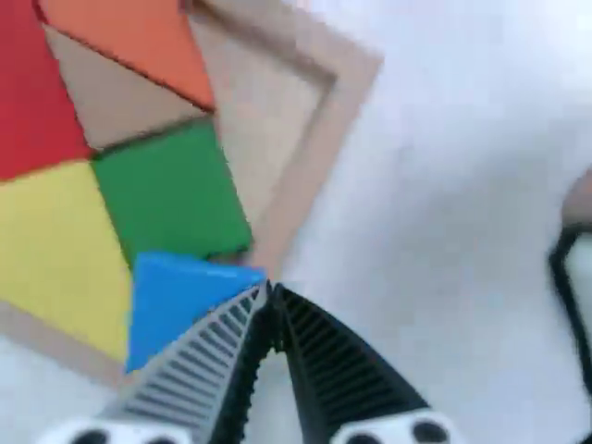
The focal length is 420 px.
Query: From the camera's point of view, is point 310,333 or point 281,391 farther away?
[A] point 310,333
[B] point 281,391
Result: [B]
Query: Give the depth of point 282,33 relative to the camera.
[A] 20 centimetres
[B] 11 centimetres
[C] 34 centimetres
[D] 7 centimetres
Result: [B]
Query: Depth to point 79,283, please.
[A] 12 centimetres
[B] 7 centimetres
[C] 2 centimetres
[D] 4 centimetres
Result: [A]
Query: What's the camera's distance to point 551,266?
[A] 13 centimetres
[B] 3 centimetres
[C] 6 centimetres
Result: [A]
